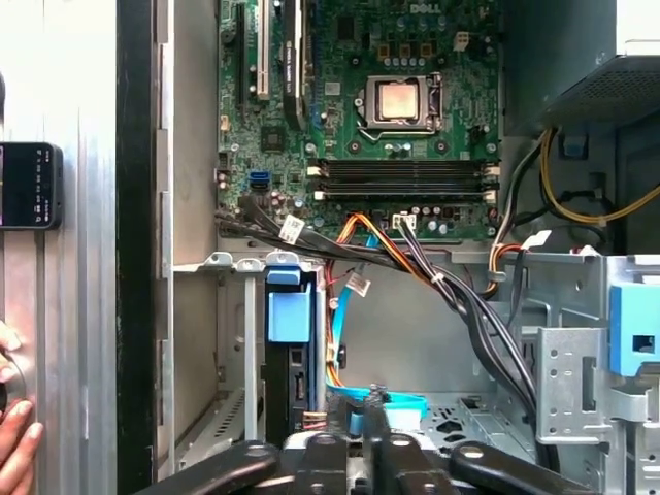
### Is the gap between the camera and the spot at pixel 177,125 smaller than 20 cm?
No.

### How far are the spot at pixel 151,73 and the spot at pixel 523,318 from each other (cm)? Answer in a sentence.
The actual distance between the spot at pixel 151,73 and the spot at pixel 523,318 is close to 32.7 cm.

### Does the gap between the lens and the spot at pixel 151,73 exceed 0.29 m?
No.

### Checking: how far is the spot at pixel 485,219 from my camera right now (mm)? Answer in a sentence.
From where the picture was taken, the spot at pixel 485,219 is about 353 mm away.

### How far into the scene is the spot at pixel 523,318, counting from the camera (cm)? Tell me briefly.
The spot at pixel 523,318 sits 34.7 cm from the camera.

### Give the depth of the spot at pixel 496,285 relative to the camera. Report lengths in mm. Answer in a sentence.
The spot at pixel 496,285 is at a depth of 323 mm.

